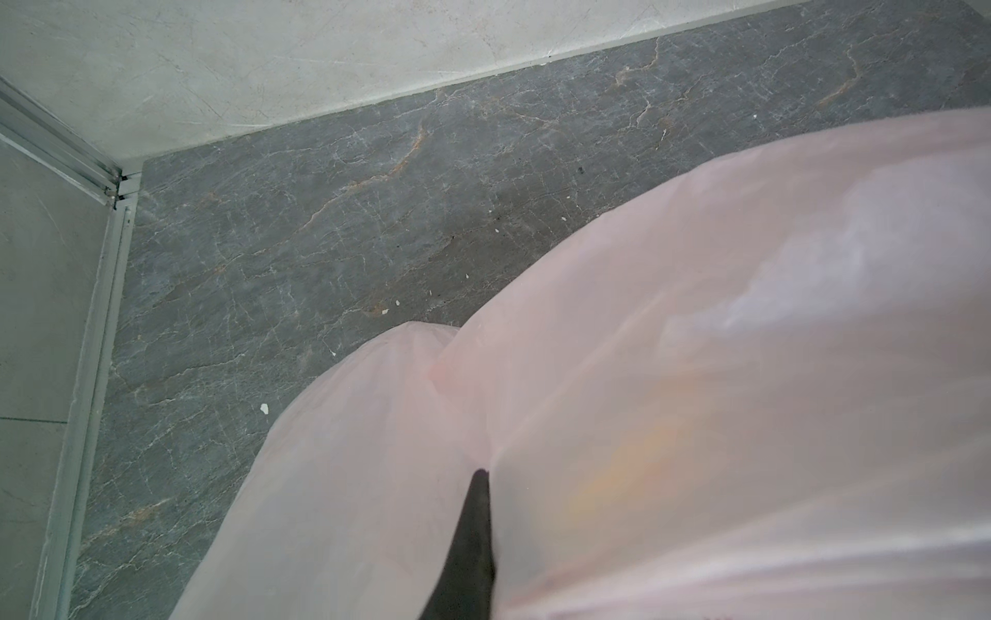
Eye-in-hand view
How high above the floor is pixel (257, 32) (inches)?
3.3 inches
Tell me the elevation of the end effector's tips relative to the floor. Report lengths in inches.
8.3 inches
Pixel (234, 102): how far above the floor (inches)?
0.9 inches
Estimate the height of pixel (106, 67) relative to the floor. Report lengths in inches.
3.3 inches
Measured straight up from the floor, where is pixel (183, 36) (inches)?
3.7 inches
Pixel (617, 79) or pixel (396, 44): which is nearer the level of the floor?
Pixel (617, 79)
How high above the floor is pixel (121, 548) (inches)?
0.0 inches
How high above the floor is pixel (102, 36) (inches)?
4.3 inches
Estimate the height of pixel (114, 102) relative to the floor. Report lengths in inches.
2.0 inches
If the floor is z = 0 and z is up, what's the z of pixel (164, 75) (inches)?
2.6 inches
